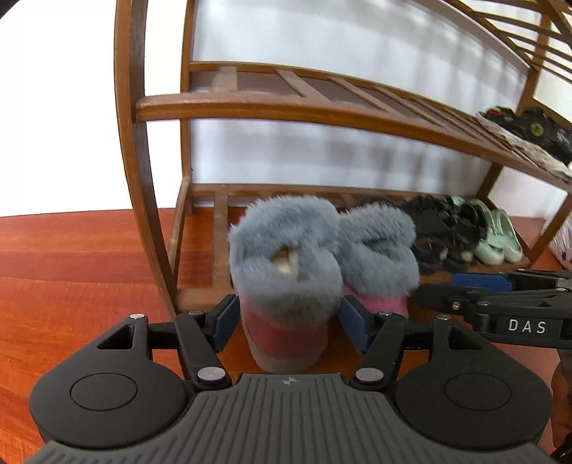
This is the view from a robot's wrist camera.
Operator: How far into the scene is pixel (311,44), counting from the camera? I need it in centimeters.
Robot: 30 cm.
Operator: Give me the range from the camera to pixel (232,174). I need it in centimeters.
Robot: 43 cm.
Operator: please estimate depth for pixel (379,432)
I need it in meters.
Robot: 0.04 m.
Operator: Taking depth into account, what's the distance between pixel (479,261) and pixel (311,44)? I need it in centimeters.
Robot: 44 cm.
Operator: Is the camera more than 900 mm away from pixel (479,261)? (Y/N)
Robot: N.
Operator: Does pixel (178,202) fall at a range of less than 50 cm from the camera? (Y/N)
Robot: Y.
